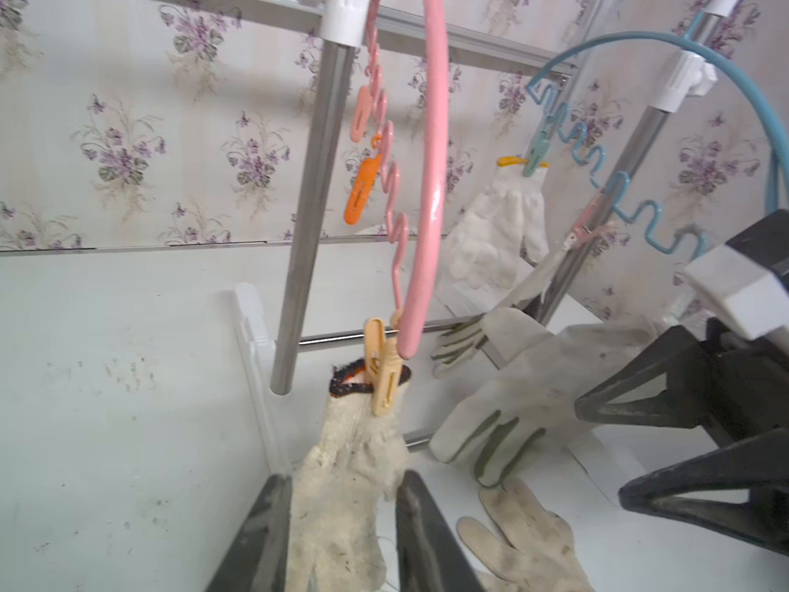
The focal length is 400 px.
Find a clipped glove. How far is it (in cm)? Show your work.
Location: (480, 254)
Endpoints: (466, 283), (543, 181)
Apparent size = √((543 - 466)² + (283 - 181)²) = 128 px
Physical size ≈ 18.8 cm
Distance = focal length · physical size / apparent size = 400 · 18.8 / 128 = 58.8 cm
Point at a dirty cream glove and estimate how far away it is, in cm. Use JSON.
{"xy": [539, 589], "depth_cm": 35.0}
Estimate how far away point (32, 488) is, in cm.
34.1
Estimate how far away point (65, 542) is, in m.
0.316
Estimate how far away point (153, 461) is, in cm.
38.2
